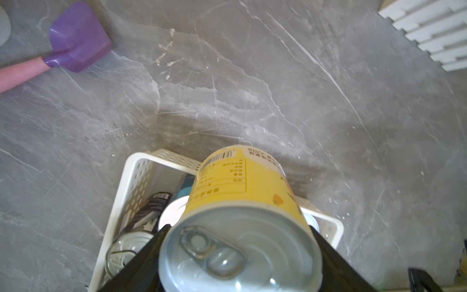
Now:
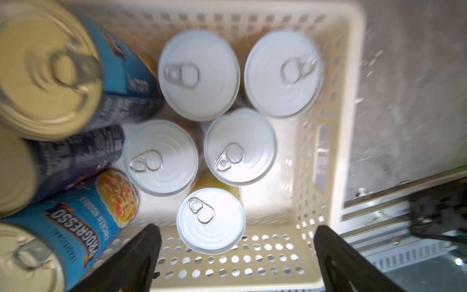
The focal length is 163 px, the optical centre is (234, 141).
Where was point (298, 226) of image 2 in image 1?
out of view
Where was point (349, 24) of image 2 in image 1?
[333, 226]
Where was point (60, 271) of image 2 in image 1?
out of view
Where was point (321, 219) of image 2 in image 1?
out of view
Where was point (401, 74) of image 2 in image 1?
[353, 227]
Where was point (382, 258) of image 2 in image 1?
out of view
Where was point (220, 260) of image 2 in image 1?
out of view
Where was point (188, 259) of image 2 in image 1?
out of view
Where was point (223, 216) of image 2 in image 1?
out of view
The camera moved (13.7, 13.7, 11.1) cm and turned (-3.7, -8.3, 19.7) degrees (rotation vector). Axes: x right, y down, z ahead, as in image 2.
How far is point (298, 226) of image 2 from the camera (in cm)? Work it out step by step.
Same point in image 1: out of view, so can't triangulate
Depth ~ 23.0 cm
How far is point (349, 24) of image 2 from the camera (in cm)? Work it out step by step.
Same point in image 1: (333, 226)
Lens distortion: small, but non-square pixels can throw off triangulation
Depth ~ 13.5 cm
